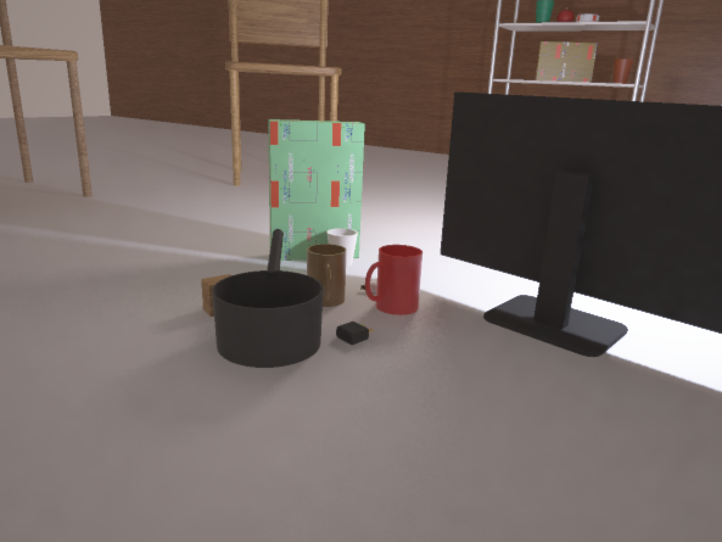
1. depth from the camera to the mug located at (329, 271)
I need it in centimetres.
99
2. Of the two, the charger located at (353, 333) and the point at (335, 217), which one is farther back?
point at (335, 217)
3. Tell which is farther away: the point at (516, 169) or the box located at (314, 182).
box located at (314, 182)
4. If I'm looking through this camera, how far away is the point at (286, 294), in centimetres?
95
